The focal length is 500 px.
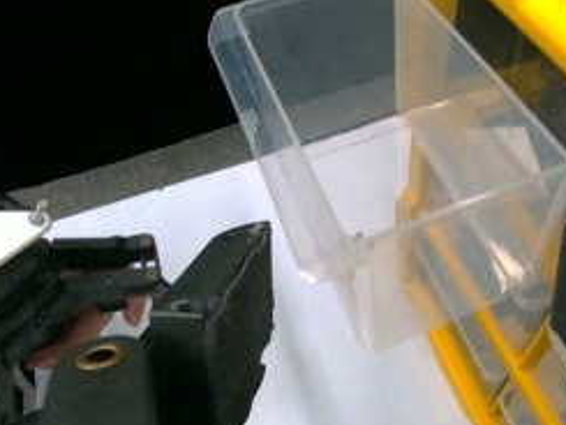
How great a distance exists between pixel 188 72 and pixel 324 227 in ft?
3.52

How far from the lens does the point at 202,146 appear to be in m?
1.36

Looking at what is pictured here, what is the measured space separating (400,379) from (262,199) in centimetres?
22.1

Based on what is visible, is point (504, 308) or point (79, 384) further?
point (504, 308)

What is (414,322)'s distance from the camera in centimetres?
17.2

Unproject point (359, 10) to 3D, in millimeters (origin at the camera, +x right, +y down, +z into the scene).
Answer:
(31, -82, 203)

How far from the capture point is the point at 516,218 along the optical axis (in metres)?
0.14

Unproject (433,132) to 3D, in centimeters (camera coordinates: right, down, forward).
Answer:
(6.8, -3.6, 22.2)

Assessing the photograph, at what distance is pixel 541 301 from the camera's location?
202 mm

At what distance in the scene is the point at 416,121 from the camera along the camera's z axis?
0.769 ft

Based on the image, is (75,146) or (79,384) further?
(75,146)

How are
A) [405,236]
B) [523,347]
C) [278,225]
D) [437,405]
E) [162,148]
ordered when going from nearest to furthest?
[405,236], [523,347], [437,405], [278,225], [162,148]

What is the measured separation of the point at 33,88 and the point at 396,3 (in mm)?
1048

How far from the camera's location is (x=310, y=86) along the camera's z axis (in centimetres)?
22.4

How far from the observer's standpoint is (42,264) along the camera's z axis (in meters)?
0.29

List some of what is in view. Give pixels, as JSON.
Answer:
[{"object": "drawer", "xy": [396, 151]}]

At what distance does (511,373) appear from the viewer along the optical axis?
266 mm
